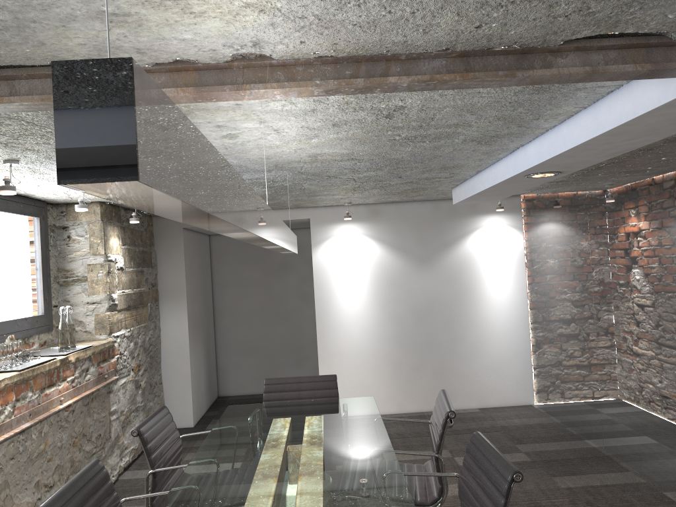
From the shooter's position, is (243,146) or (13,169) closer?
(243,146)

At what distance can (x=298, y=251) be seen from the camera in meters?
7.32

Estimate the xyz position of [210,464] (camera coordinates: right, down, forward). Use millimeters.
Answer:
(-553, 918, 2548)

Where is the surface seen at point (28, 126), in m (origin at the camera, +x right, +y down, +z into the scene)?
(-1.20, -0.49, 2.27)

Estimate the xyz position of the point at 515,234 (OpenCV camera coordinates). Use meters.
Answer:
(1.82, -0.19, 6.01)

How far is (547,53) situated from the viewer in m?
1.76

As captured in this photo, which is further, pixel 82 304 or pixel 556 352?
pixel 556 352

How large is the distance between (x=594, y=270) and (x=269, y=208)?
135 inches

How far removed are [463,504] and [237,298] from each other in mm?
5306

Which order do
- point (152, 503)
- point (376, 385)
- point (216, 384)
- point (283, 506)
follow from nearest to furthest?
point (283, 506) < point (152, 503) < point (376, 385) < point (216, 384)

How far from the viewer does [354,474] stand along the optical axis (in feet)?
7.60

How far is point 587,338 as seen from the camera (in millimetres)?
4661

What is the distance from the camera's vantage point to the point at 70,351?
12.8 feet

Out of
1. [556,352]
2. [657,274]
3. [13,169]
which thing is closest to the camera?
[13,169]

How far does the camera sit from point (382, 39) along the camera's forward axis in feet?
5.27

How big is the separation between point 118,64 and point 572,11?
133 cm

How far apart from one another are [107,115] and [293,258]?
680cm

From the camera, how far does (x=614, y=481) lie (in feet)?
12.7

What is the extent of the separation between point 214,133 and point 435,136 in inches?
42.8

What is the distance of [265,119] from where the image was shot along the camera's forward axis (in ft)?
7.81

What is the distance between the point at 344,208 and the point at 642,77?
4269mm

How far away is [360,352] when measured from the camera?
5.95m

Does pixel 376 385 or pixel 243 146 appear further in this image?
pixel 376 385
